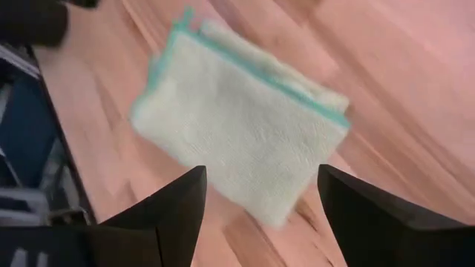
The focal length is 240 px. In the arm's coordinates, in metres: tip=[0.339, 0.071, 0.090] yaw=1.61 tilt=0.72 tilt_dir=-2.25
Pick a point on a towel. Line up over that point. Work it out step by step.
Towel: at (228, 111)
Spot straight below the gripper: (324, 167)
Offset right in the image ~ -0.081 m
Offset up in the image ~ 0.050 m
Image right, in the arm's axes = (cos(yaw), sin(yaw)) = (cos(1.61), sin(1.61)) = (-0.039, 0.999)
Image up, in the arm's axes = (-sin(yaw), cos(yaw)) = (-0.999, -0.039)
Move = offset right * image right + offset up * image up = -0.081 * (-0.039, 0.999) + 0.050 * (-0.999, -0.039) = (-0.047, -0.083) m
Goal = tip + move = (0.339, 0.071) + (-0.047, -0.083) = (0.292, -0.012) m
Length of the move = sqrt((-0.047)**2 + (-0.083)**2) = 0.095 m
Lined up before moving (within 0.02 m)? 0.095 >= 0.02, so no
